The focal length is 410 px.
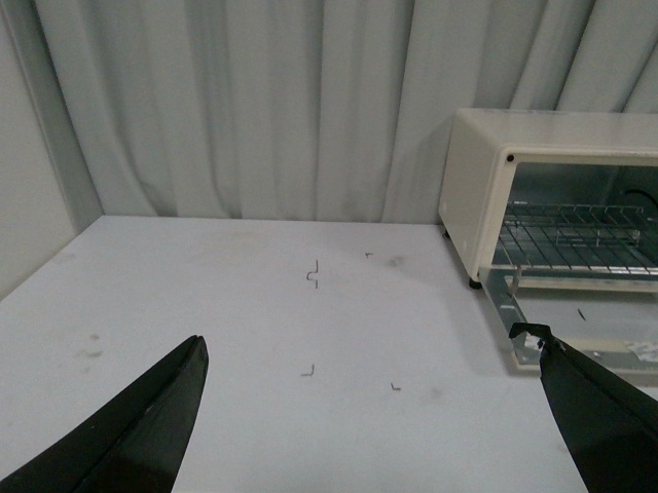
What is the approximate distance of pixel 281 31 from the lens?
0.537m

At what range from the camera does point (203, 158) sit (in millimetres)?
630

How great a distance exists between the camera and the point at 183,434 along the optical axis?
8.8 cm

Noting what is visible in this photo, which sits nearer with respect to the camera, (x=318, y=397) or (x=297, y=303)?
(x=318, y=397)

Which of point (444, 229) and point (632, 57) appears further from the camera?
point (444, 229)

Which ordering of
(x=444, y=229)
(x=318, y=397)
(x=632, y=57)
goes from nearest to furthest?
(x=318, y=397), (x=632, y=57), (x=444, y=229)

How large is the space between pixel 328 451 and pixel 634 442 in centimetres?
31.8

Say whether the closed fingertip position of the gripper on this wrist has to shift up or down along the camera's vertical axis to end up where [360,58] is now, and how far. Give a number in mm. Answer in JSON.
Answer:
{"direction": "up", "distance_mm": 283}

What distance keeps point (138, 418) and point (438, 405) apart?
0.374 meters

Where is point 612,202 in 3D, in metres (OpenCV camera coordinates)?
(0.434, -0.076, 0.622)

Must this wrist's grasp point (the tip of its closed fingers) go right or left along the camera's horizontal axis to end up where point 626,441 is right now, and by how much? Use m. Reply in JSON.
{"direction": "right", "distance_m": 0.046}

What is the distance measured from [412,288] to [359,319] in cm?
9.9

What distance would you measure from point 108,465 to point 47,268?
0.641 meters

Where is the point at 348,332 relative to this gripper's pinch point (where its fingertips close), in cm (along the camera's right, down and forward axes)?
(1.4, 7.3, 38.4)

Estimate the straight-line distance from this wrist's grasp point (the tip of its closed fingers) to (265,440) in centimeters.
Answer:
30.5

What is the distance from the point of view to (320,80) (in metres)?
0.570

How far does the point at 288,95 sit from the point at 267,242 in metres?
0.224

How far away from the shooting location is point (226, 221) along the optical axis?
0.713 m

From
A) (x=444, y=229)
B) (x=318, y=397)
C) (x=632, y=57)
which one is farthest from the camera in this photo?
(x=444, y=229)

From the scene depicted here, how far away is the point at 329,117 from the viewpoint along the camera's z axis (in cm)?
59.3

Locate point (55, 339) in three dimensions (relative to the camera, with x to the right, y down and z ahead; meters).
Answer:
(-0.314, 0.100, 0.467)

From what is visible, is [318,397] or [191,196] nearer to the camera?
[318,397]

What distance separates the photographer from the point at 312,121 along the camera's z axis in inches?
23.70

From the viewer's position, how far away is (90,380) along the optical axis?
41.6cm

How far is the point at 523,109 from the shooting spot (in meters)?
0.581

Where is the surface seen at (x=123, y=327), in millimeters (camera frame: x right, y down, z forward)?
(-245, 89, 487)

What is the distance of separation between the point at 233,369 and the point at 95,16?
48.9cm
